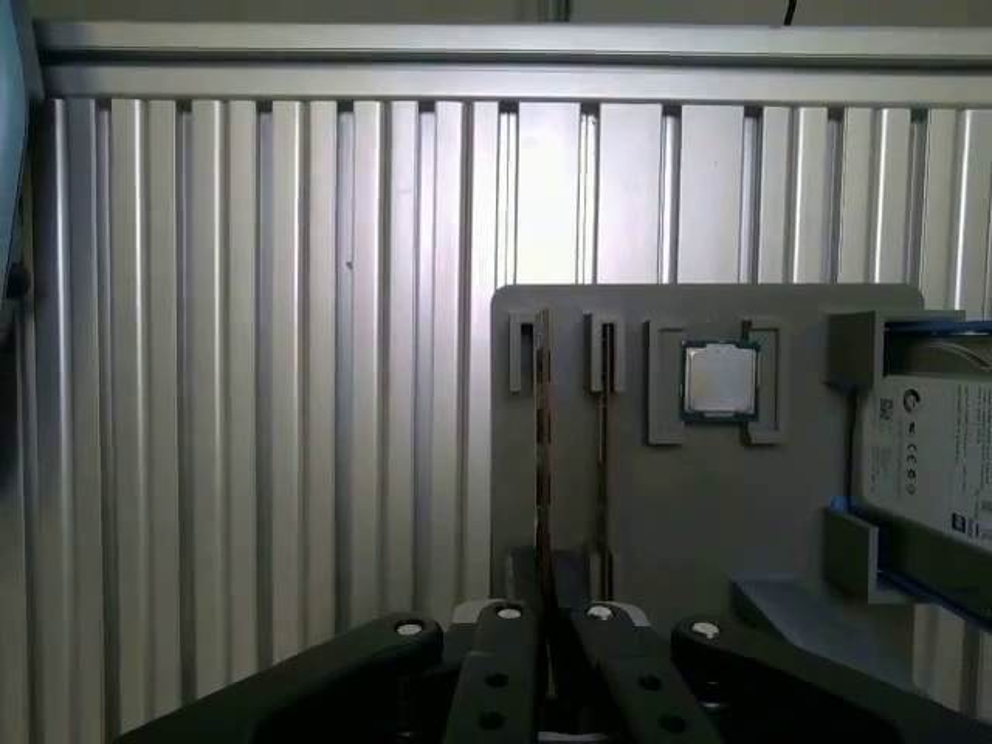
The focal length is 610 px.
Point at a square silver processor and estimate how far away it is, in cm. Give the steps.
Location: (721, 371)
Endpoints: (720, 343), (720, 417)
Size in pixels = 417 - 343 = 74 px
True size ~ 3.4 cm
Depth = focal length * true size / size in pixels = 610 * 3.4 / 74 = 28.0 cm
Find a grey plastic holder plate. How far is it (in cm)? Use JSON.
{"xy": [715, 504], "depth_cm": 29.4}
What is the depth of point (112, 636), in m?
0.312
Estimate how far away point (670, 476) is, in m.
0.294
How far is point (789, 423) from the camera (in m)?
0.292
